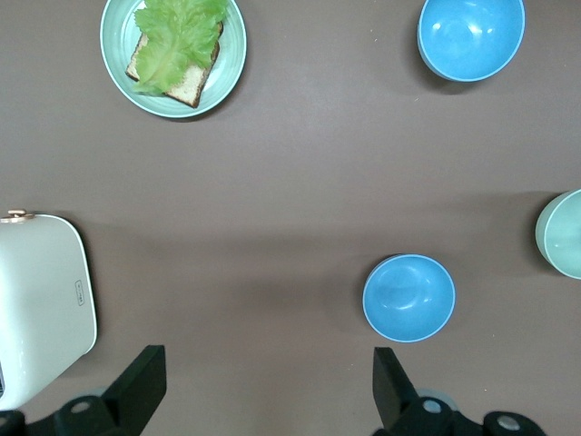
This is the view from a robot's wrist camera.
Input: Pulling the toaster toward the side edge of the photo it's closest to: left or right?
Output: left
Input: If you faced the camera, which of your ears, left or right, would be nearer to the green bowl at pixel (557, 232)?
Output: left
